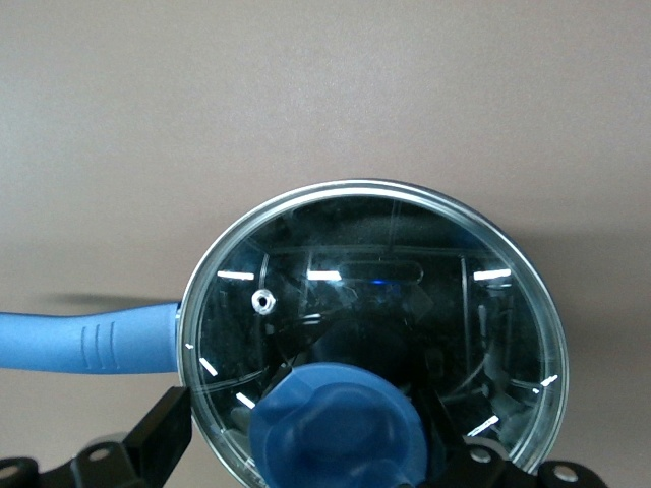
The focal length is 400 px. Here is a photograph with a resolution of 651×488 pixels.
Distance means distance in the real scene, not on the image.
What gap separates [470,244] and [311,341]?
7.3cm

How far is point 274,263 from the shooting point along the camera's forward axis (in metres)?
0.17

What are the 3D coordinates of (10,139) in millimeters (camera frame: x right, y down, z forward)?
(-226, -77, 278)

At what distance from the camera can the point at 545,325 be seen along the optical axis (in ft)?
0.49

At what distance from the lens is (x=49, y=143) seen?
0.898 feet

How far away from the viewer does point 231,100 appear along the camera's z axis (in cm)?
24.7

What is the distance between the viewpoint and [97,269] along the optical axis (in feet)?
0.95

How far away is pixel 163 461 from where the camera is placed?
126 millimetres

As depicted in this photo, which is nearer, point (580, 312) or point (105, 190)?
point (580, 312)

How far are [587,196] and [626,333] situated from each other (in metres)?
0.09

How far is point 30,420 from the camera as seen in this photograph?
0.33m

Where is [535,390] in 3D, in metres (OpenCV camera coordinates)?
(0.082, 0.056, 0.154)

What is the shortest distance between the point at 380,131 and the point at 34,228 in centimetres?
26.2

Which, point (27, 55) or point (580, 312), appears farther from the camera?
point (27, 55)

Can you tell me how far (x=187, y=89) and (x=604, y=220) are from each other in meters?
0.26

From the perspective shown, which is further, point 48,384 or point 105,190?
point 48,384

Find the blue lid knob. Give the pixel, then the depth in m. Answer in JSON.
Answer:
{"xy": [342, 427], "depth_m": 0.125}

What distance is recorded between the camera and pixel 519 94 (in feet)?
0.72
